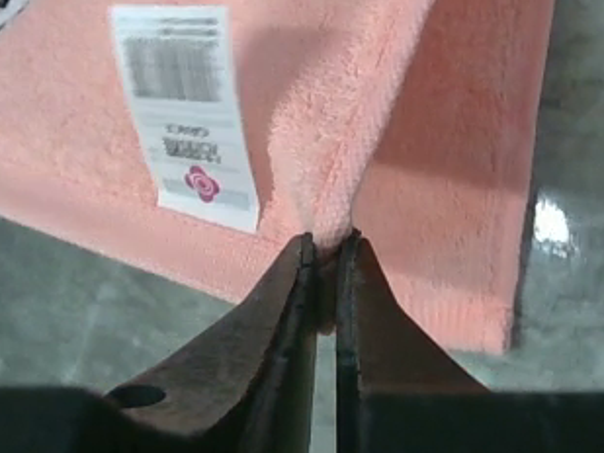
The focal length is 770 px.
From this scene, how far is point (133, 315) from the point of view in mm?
287

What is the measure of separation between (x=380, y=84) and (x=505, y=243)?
67mm

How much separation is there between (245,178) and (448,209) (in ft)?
0.190

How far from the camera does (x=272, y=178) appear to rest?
0.168m

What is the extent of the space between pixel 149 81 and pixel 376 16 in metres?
0.050

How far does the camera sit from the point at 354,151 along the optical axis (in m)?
0.148

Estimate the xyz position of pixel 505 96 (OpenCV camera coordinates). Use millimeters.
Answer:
(50, -32, 184)

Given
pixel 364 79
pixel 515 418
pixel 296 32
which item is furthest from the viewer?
pixel 296 32

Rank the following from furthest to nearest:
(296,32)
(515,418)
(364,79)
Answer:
(296,32)
(364,79)
(515,418)

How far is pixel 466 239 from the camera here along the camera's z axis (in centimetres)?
19.8

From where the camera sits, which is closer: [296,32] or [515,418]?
[515,418]

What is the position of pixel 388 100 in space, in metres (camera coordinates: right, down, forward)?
(0.017, -0.025, 0.149)

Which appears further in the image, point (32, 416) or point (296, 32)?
point (296, 32)

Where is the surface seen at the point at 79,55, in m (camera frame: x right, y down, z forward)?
(-0.066, -0.051, 0.229)

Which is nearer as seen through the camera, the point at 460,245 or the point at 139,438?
the point at 139,438

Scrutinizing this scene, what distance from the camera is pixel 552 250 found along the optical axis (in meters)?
0.189

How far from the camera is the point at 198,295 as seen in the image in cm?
26.6

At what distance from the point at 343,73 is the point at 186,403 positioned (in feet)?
0.319

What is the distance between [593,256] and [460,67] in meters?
0.057

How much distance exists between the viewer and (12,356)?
0.339 metres

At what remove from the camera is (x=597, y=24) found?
0.170 metres

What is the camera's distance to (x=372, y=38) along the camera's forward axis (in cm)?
15.5

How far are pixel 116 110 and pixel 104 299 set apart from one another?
0.330 feet
